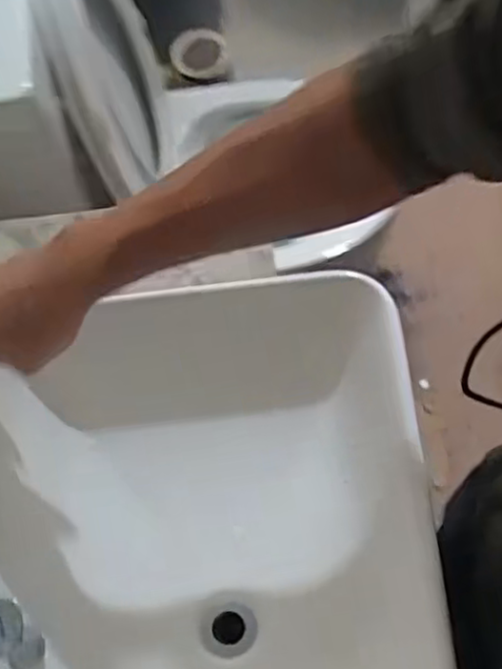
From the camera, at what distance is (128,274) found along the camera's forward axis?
453 millimetres

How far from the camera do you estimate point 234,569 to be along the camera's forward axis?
0.617 metres

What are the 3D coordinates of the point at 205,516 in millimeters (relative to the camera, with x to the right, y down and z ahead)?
(-44, 176, 623)

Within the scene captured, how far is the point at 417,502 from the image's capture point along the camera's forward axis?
0.611 meters

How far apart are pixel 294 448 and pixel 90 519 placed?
0.666ft

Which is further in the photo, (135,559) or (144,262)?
(135,559)

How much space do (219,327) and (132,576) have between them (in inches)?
9.64

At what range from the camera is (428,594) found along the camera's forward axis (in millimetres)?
588

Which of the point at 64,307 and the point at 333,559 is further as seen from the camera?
the point at 333,559

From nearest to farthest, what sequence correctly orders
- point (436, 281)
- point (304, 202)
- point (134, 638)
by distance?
point (304, 202), point (134, 638), point (436, 281)

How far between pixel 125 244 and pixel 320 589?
0.371 meters

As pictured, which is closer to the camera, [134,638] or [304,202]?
[304,202]

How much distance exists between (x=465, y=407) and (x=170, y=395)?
99.0 centimetres

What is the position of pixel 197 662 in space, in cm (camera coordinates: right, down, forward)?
(-5.1, 30.9, 58.0)

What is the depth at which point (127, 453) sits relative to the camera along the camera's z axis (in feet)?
2.046

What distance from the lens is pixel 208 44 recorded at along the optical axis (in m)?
1.395

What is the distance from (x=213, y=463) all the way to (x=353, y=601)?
0.190 metres

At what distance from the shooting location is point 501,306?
1496 mm

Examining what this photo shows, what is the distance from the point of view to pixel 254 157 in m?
0.416

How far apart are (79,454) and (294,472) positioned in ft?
0.662

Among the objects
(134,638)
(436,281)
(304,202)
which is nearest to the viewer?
(304,202)

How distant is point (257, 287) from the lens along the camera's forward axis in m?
0.603

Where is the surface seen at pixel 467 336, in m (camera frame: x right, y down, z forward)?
(0.476, 0.016, 1.496)
